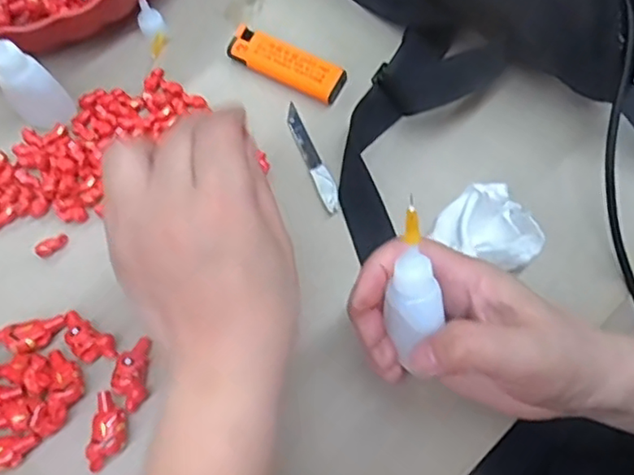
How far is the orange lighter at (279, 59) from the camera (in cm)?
38.7
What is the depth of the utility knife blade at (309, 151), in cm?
37.1
